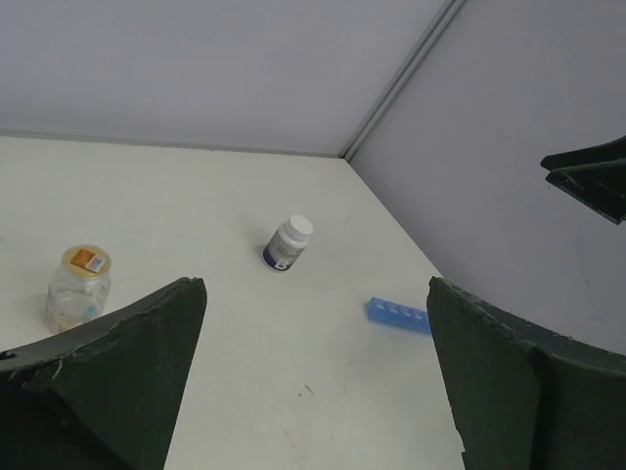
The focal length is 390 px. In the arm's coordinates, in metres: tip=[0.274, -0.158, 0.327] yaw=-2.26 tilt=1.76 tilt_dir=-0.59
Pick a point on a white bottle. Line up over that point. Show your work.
White bottle: at (290, 240)
Where the gripper would land: below the picture
Gap right in the picture ~ 0.082 m
Gap up in the picture ~ 0.330 m
Picture right, in the arm's axes = (cos(yaw), sin(yaw)) = (cos(-2.26), sin(-2.26)) = (-0.636, -0.772)
Picture up, in the arm's axes = (-sin(yaw), cos(yaw)) = (0.772, -0.636)
Move = gap right * picture right + gap up * picture up = 0.082 * (-0.636, -0.772) + 0.330 * (0.772, -0.636) = (0.203, -0.273) m
Goal = tip + move = (0.274, -0.158) + (0.203, -0.273) = (0.477, -0.431) m
Length of the move = sqrt(0.203**2 + (-0.273)**2) = 0.340 m
Lined up already (within 0.02 m)? 0.340 >= 0.02, so no
